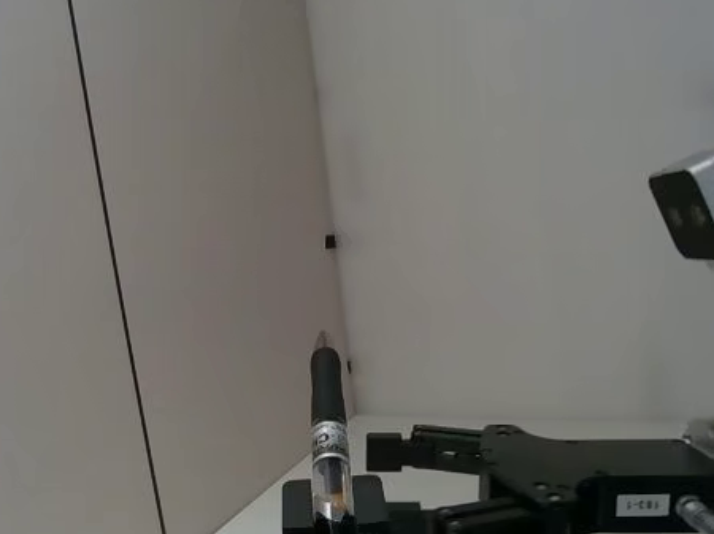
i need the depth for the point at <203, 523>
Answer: The point at <203, 523> sits about 0.574m away.
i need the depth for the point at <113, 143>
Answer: The point at <113, 143> sits about 0.506m away.
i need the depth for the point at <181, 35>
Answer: The point at <181, 35> sits about 0.589m away.
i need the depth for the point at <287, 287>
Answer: The point at <287, 287> sits about 0.743m away.
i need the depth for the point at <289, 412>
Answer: The point at <289, 412> sits about 0.730m away.
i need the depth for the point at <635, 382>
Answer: The point at <635, 382> sits about 0.730m away.
